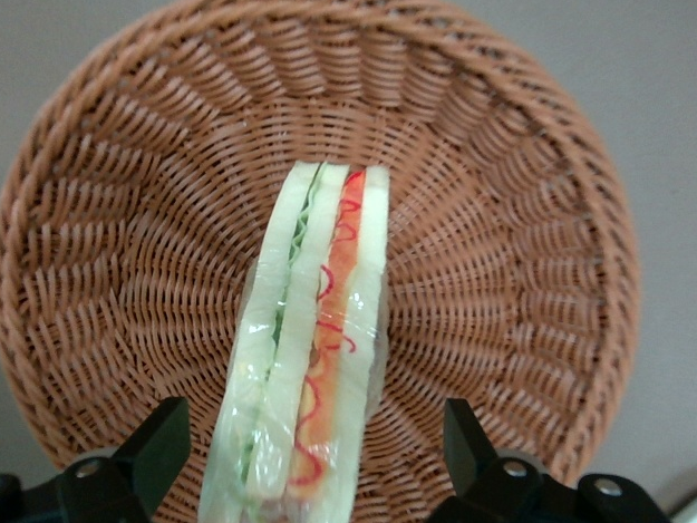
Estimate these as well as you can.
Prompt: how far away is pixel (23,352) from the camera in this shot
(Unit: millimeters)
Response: Roughly 201 millimeters.

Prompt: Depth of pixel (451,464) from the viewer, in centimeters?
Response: Its depth is about 13.6 centimeters.

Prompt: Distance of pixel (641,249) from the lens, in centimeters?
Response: Estimated at 24.2 centimeters.

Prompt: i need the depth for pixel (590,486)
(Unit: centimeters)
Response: Close to 9.6 centimeters.

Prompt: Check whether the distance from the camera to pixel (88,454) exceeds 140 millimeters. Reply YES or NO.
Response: YES

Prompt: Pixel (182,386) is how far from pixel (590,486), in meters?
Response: approx 0.213 meters

